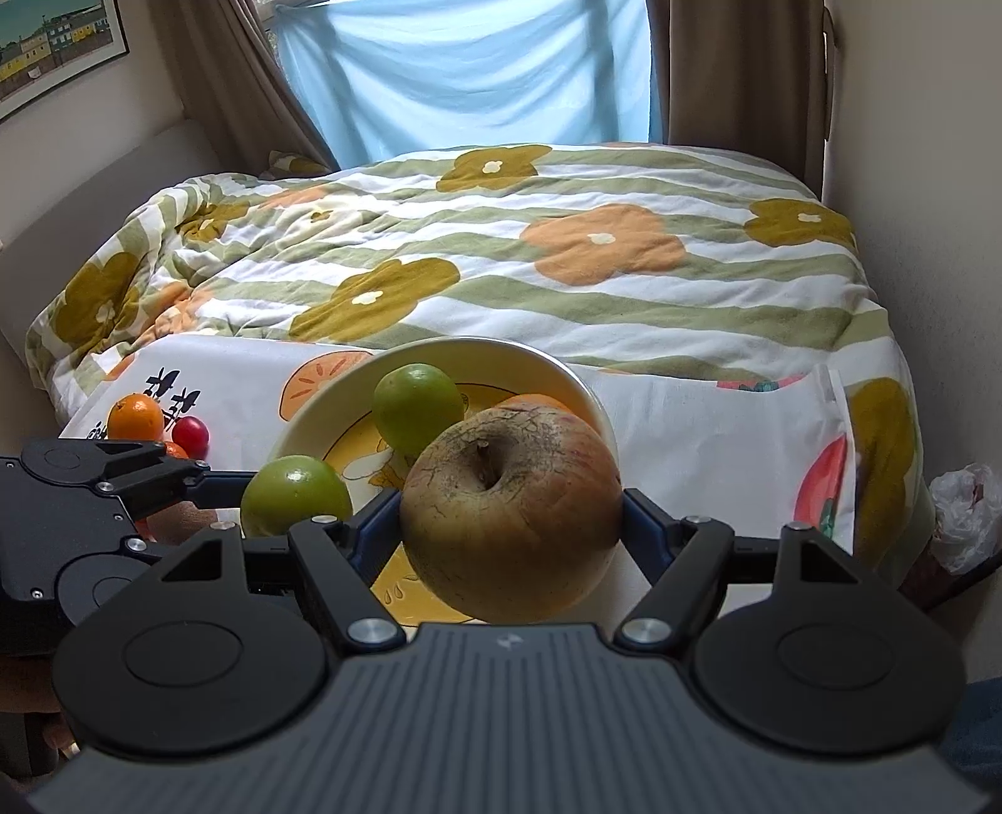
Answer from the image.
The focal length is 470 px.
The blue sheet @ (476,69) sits 126.5cm from the camera.
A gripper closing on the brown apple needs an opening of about 6.2cm.
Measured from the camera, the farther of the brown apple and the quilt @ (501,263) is the quilt.
